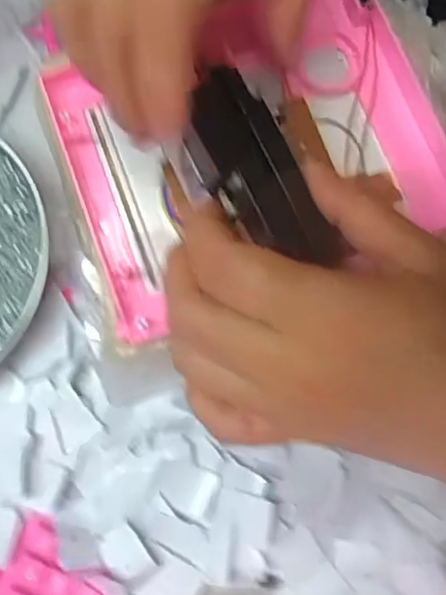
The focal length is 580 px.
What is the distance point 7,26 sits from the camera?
0.950 ft

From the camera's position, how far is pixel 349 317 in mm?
186

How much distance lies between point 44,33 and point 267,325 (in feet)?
0.696

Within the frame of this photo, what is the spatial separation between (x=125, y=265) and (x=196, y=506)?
0.374 feet

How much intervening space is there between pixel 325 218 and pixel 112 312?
0.101m

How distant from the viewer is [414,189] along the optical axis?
276mm

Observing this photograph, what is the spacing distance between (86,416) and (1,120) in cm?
16.0

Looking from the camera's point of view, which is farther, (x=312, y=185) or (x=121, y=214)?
(x=121, y=214)

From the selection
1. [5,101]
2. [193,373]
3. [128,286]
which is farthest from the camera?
[5,101]

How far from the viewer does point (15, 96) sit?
0.291m

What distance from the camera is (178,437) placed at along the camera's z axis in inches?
11.17

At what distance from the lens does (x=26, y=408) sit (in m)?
0.279

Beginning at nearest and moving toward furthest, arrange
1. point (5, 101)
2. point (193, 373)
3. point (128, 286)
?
1. point (193, 373)
2. point (128, 286)
3. point (5, 101)

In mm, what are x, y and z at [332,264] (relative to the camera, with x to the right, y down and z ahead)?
(40, -13, 225)

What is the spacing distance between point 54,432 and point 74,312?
0.187 ft

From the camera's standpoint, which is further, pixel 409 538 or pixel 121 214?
pixel 409 538

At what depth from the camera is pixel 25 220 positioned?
0.908 ft

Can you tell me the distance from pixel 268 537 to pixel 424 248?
0.152 metres

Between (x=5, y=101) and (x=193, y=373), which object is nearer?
(x=193, y=373)

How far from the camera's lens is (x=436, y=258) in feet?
0.690

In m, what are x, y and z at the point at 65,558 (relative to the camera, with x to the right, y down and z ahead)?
(-0.071, 0.113, 0.268)

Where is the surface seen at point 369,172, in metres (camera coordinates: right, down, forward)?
(0.067, -0.059, 0.275)

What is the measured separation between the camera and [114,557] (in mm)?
272
